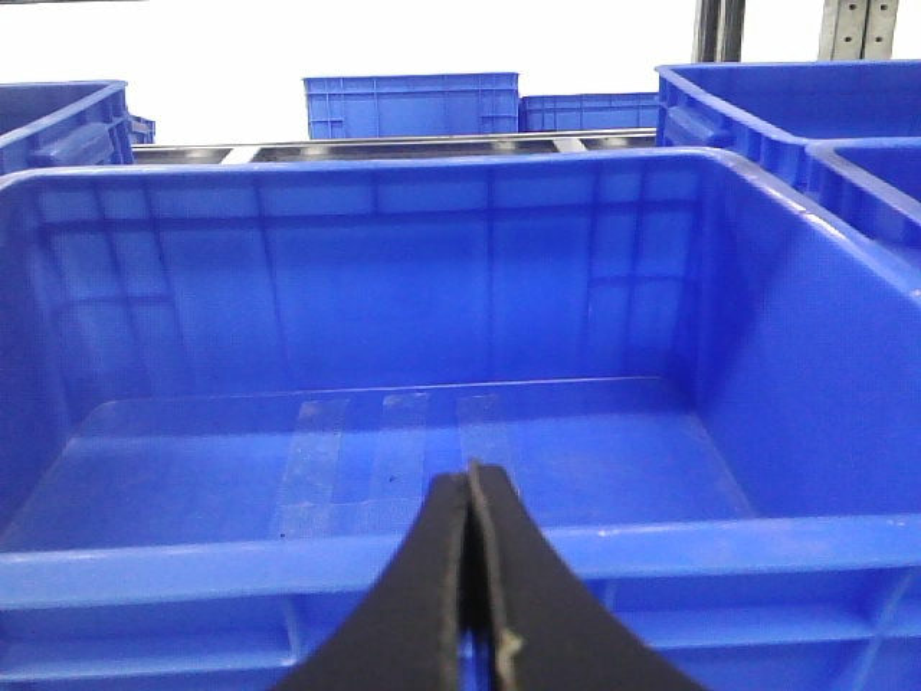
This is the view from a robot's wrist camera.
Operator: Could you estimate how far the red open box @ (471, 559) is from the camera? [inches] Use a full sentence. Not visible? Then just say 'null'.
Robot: null
